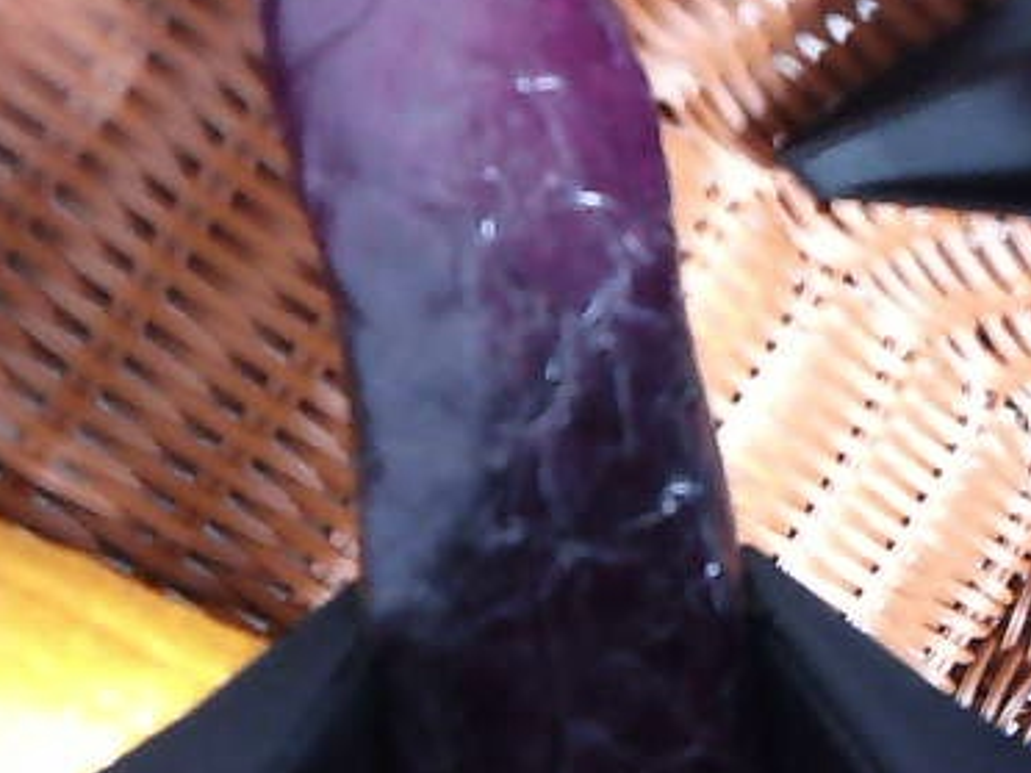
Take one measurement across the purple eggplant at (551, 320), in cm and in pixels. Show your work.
True size ~ 2.8 cm
Opposite edges: (346, 352), (681, 301)
Size in the image = sqrt((681 - 346)**2 + (352 - 301)**2) = 339 px
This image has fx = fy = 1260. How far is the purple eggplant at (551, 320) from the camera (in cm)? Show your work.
Distance = focal length * true size / size in the image = 1260 * 2.8 / 339 = 10.4 cm
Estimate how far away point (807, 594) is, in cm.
10.8
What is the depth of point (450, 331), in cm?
10.1
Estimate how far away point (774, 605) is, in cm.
10.6
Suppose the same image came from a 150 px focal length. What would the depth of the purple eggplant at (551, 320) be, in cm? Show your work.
Distance = focal length * true size / size in the image = 150 * 2.8 / 339 = 1.2 cm
